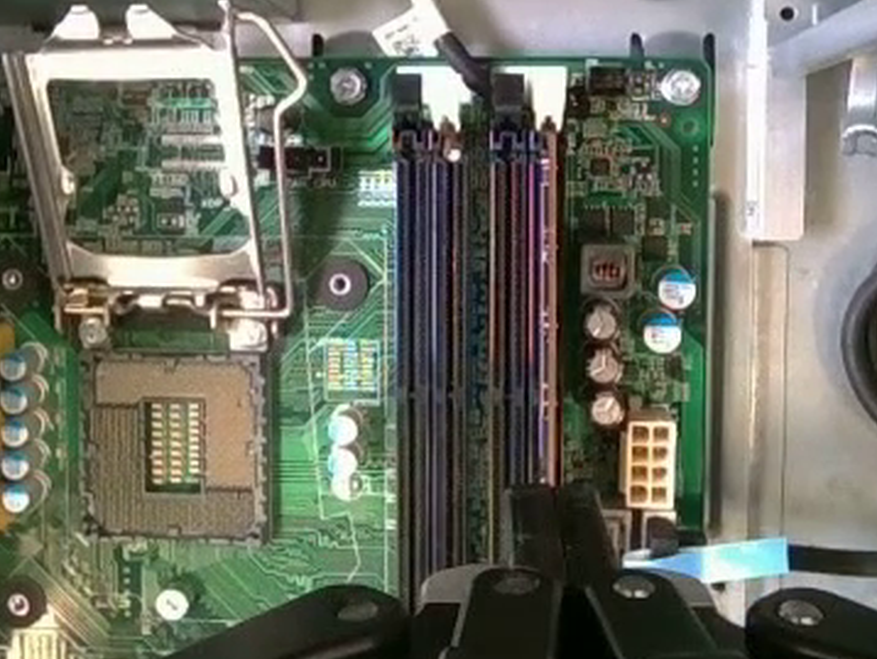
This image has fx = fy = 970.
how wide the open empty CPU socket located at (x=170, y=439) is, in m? about 0.040 meters
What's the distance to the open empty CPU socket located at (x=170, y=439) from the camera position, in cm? about 21.8 centimeters
